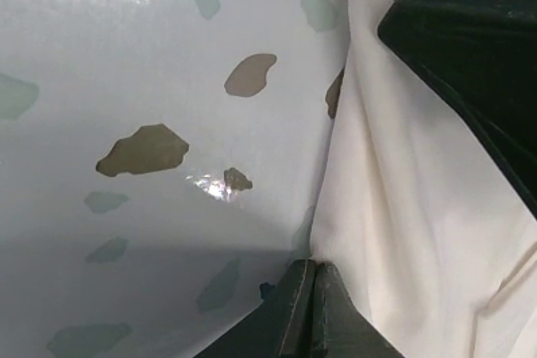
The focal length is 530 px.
I need to move sideways to line up with the cloth at (437, 247), and the move is 1.6 inches to the right.
In the pointing direction, the distance still to close between the jaws and the cloth at (437, 247) is 0.8 inches.
